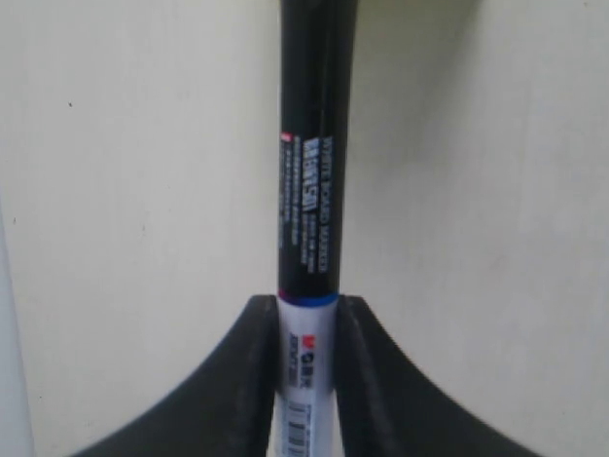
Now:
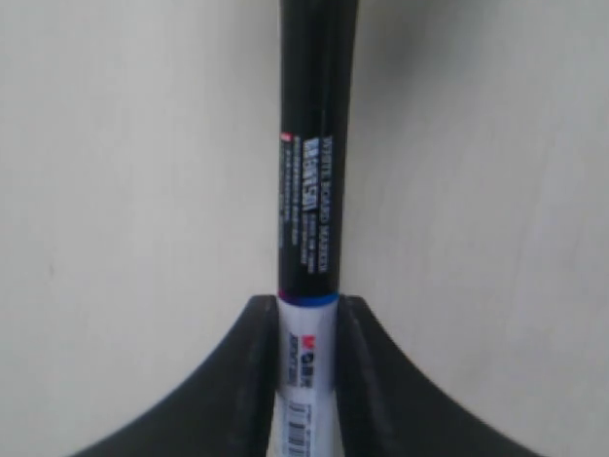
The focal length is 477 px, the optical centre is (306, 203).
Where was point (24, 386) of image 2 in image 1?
[121, 330]
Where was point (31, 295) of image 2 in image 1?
[127, 248]
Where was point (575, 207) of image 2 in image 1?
[567, 101]
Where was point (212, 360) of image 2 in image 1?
on the gripper
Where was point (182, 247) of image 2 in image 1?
[250, 187]
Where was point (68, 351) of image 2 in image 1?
[158, 292]
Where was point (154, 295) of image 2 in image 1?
[228, 232]
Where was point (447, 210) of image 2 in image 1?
[465, 121]
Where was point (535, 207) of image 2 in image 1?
[535, 107]
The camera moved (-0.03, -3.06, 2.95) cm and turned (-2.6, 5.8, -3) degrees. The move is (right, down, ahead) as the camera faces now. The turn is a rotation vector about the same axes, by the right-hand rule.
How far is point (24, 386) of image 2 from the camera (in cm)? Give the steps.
In image 1: (121, 330)
Lens distortion: small
With the camera's turn undone = (121, 330) rotated by (2.6, -5.8, 3) degrees = (59, 301)
Disparity in y = 301 − 386 = -85 px
Pixels from centre = 301 − 203 = 98 px
Depth = (focal length × move down − pixels from centre × move ahead) ÷ disparity = (477 × (-3.06) − 98 × 2.95) ÷ (-85) = (-1459.62 − 289.1) ÷ (-85) = -1748.72 ÷ (-85) = 20.6 cm
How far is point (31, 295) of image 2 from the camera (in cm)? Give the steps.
In image 1: (127, 248)
Lens distortion: small
With the camera's turn undone = (127, 248) rotated by (2.6, -5.8, 3) degrees = (68, 217)
Disparity in y = 217 − 295 = -78 px
Pixels from centre = 217 − 203 = 14 px
Depth = (focal length × move down − pixels from centre × move ahead) ÷ disparity = (477 × (-3.06) − 14 × 2.95) ÷ (-78) = (-1459.62 − 41.3) ÷ (-78) = -1500.92 ÷ (-78) = 19.2 cm
